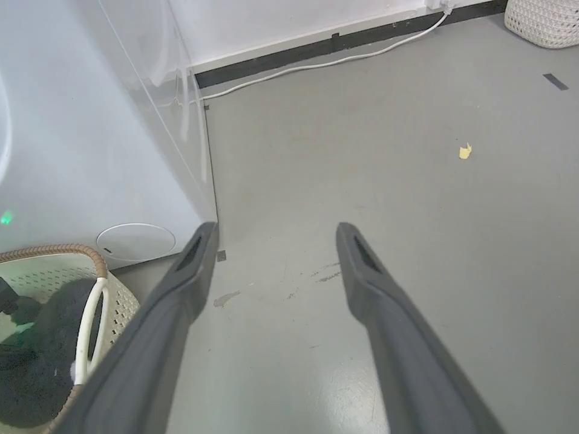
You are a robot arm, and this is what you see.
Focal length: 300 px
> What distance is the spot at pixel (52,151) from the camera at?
~27.8 centimetres.
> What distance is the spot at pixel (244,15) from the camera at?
~69.7 centimetres.
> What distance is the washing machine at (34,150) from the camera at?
~27.2 centimetres.
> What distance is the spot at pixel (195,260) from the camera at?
~8.6 centimetres.
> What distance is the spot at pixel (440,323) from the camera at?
~42.7 centimetres.
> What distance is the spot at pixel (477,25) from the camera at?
~82.3 centimetres.
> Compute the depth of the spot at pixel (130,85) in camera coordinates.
~26.8 centimetres.
